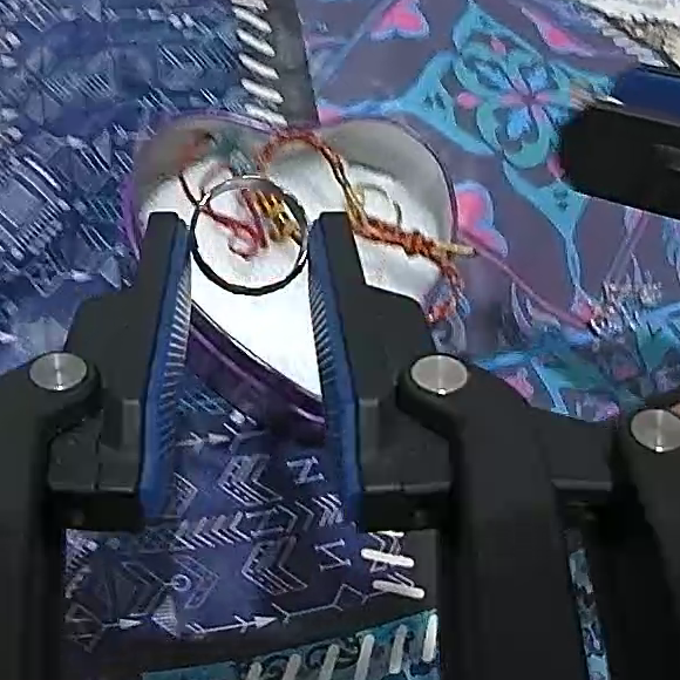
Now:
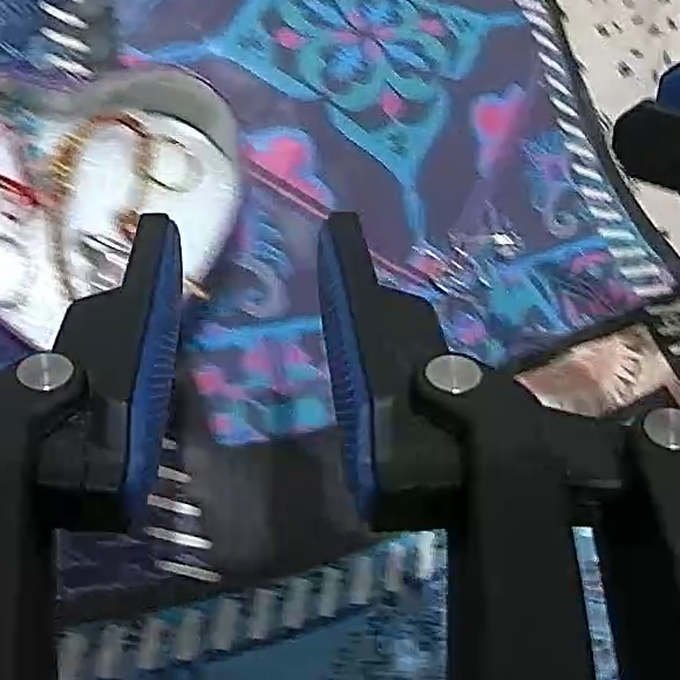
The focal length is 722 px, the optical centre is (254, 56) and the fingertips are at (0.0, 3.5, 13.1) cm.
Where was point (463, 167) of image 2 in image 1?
[614, 222]
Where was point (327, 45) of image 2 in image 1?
[499, 106]
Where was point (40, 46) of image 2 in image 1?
[238, 95]
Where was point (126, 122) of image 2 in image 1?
[332, 170]
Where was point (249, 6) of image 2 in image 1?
[429, 67]
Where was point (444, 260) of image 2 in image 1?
[598, 306]
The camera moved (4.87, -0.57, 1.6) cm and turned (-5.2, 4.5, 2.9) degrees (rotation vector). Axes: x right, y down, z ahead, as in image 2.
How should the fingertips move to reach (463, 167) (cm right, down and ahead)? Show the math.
Match in image 1: (614, 222)
Lens distortion: too large to triangulate
Depth ≈ 26.2 cm
Right of the camera ≈ 7.9 cm
Down from the camera ≈ 4.2 cm
Offset = (right, down, depth) - fingertips = (7.9, 4.2, 26.2) - (0.0, 3.5, 13.1) = (7.9, 0.7, 13.1) cm
Between the fingers? no
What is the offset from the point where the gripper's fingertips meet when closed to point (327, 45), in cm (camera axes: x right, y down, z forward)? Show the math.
Match in image 1: (499, 106)
Lens distortion: too large to triangulate
Depth ≈ 26.8 cm
Right of the camera = (x - centre x) * depth / focal length = (327 - 254) * 26.8 / 722 = 2.7 cm
Down from the camera = (y - centre y) * depth / focal length = (45 - 56) * 26.8 / 722 = -0.4 cm
Offset = (right, down, depth) - fingertips = (2.7, -0.4, 26.8) - (0.0, 3.5, 13.1) = (2.7, -3.9, 13.7) cm
Between the fingers? no
